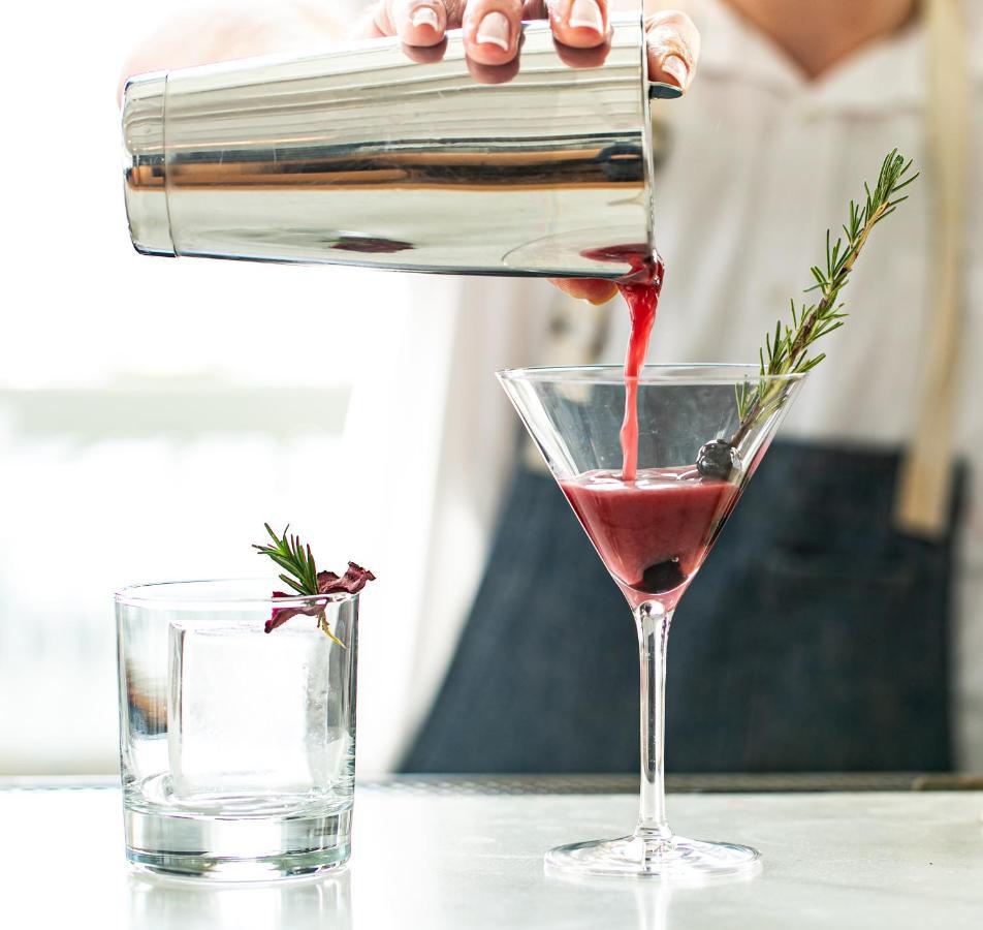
The range from the camera to the rosemary sprig at (828, 304) is 75.5 centimeters.
The clear ice cube sits 69.7 centimeters from the camera.
Measured from the camera, the spot at (610, 529) is 77.6 centimeters away.
Between the martini glass at (651, 543) and the stainless steel cocktail shaker at (395, 158), the distance is 15.8 centimeters.
The range from the camera to the rocks glass at (235, 731) is 69.7 centimeters.
The z-distance from the camera to the martini glass at (651, 543) is 77.2 centimeters.
The camera sees the stainless steel cocktail shaker at a depth of 75.3 centimeters.
